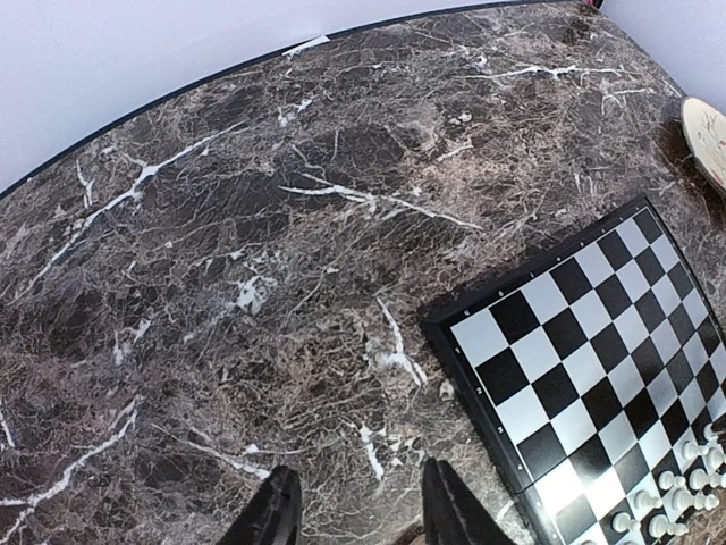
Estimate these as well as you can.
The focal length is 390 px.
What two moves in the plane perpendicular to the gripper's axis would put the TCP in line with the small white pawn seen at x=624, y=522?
200 millimetres right, then 164 millimetres down
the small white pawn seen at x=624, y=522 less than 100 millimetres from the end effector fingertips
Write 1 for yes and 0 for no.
0
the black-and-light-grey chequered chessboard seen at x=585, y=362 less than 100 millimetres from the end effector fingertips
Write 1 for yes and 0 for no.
0
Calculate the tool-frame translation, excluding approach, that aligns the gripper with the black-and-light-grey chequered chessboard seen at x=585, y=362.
173 millimetres right, then 78 millimetres down
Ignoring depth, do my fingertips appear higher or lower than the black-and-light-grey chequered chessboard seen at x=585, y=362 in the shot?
lower
